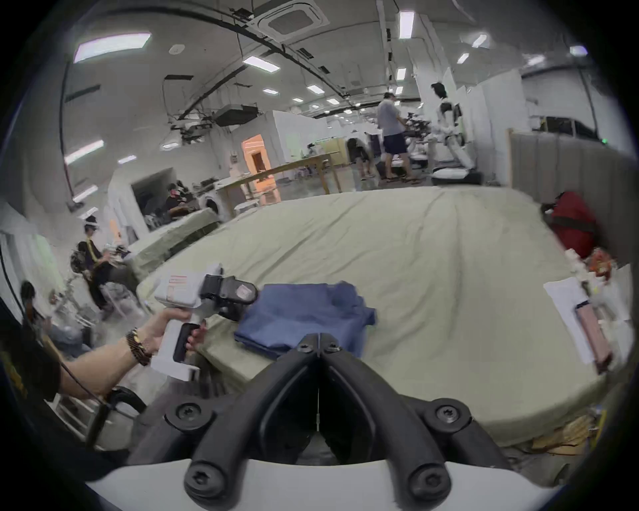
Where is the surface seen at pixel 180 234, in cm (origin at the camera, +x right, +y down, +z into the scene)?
(-149.4, -23.1, 167.5)

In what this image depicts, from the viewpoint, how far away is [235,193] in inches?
109.59

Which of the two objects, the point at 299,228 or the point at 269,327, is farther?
the point at 299,228

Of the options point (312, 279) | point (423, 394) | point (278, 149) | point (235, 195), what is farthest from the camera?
point (278, 149)

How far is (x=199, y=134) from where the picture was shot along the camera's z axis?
19.057 ft

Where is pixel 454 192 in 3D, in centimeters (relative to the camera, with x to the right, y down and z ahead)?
(70.3, -33.3, 78.9)

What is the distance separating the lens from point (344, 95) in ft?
20.263

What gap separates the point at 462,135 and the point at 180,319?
3.016 m

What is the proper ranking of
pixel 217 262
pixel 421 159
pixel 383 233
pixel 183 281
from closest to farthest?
pixel 183 281 → pixel 383 233 → pixel 217 262 → pixel 421 159

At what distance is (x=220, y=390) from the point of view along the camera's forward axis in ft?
1.017

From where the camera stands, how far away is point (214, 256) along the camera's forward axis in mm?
769

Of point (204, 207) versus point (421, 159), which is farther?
point (421, 159)

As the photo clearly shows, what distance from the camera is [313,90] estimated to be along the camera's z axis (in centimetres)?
540.8

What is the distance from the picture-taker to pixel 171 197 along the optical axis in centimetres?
315.2

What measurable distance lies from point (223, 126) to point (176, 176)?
2.644 m

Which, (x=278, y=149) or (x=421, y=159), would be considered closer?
(x=421, y=159)

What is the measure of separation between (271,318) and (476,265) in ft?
1.467

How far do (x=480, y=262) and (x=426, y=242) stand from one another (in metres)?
0.159

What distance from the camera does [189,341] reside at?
25.0 cm

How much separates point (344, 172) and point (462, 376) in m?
6.431

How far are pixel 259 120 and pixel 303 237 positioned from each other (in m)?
7.924

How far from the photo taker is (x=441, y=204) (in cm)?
67.0

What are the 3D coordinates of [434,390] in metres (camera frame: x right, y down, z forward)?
(0.147, 0.172, 0.170)
